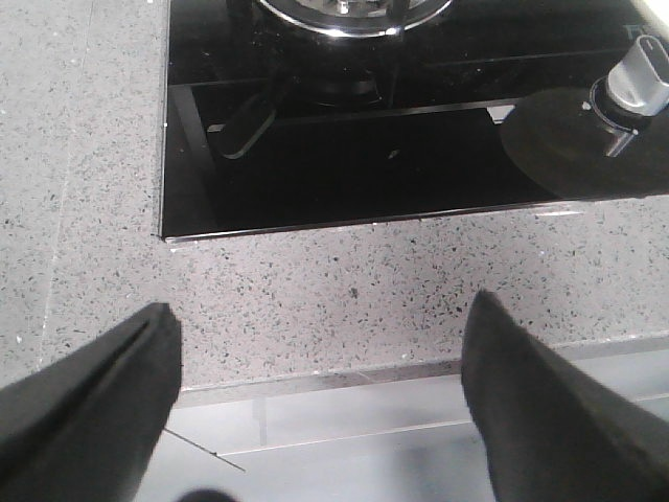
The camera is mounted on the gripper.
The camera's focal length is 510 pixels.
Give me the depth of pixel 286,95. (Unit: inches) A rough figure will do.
I'd estimate 14 inches.
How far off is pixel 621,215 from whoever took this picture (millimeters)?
It's about 315 millimeters away.
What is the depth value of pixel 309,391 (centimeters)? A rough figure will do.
Maybe 27 centimeters.
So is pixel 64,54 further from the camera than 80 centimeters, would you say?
no
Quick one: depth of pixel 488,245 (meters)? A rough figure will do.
About 0.31 meters from the camera.
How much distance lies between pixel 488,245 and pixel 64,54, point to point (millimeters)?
It's about 325 millimeters.
